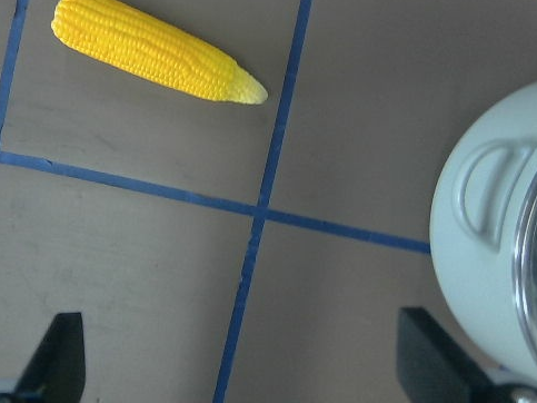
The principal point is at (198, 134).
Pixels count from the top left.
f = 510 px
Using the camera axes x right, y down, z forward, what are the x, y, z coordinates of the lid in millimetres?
[205, 86, 315]
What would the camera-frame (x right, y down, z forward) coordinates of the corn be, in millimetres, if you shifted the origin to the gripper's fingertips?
[-93, -144, 237]
